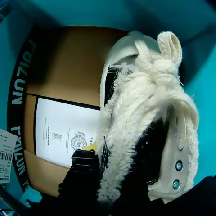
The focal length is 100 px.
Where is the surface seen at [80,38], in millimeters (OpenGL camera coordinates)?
(-45, 117, -124)

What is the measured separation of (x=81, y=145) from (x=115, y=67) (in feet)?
0.374

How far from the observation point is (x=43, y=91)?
0.409 feet

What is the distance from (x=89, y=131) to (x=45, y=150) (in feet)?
0.304

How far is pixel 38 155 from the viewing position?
0.127 meters

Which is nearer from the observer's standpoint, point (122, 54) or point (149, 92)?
point (149, 92)

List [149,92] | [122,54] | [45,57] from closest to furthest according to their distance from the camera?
[149,92]
[122,54]
[45,57]

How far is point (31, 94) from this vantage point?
0.124m

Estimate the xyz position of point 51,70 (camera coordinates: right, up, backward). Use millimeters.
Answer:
(-90, 60, -124)

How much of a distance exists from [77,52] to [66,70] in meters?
0.034

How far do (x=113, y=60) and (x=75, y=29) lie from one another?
0.127m

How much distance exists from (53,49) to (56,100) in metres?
0.093

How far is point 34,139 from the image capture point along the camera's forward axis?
0.415 ft

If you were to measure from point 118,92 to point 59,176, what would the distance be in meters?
0.186

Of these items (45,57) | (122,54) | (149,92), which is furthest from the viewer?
(45,57)

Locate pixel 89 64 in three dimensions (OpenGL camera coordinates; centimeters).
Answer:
(-2.7, 6.3, -12.7)

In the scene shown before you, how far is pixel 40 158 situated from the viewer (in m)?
0.127

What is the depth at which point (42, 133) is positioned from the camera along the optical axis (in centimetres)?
12.7

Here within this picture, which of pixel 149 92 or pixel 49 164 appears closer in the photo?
pixel 149 92

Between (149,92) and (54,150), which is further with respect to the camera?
(54,150)

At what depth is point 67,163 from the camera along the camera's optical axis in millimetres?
130

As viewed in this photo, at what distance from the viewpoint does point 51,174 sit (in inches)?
5.02

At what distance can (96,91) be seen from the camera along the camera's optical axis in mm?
128
